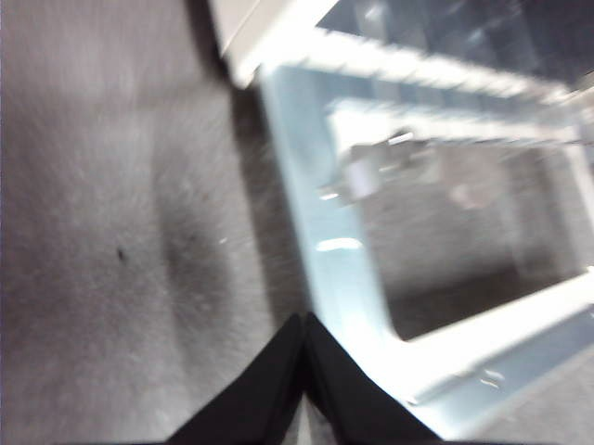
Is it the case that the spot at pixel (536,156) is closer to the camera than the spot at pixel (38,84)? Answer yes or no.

No

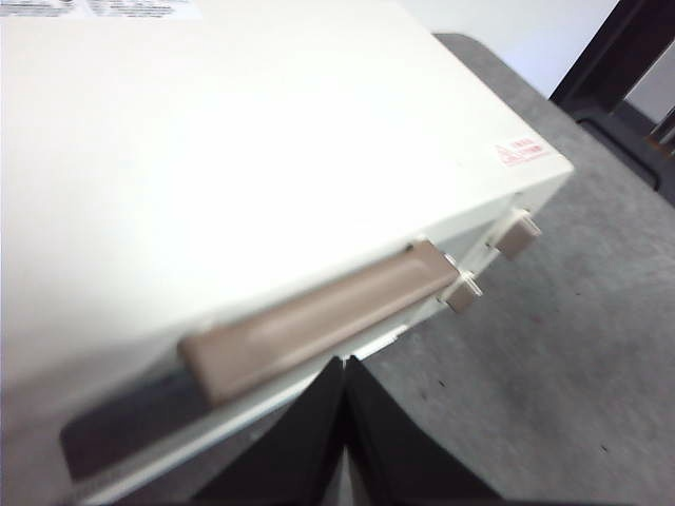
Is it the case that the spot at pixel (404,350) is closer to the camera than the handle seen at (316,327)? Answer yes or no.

No

